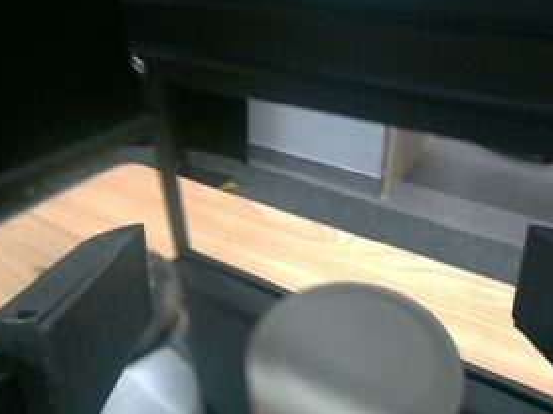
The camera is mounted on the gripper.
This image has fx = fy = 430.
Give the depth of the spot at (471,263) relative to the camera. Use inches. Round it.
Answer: 52 in
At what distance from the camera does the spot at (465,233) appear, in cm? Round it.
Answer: 147 cm
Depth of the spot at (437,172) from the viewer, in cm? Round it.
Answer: 189 cm
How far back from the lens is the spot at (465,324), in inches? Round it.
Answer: 12 in
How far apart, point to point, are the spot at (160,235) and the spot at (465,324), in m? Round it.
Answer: 0.29 m
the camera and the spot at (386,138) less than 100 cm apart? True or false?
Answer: False
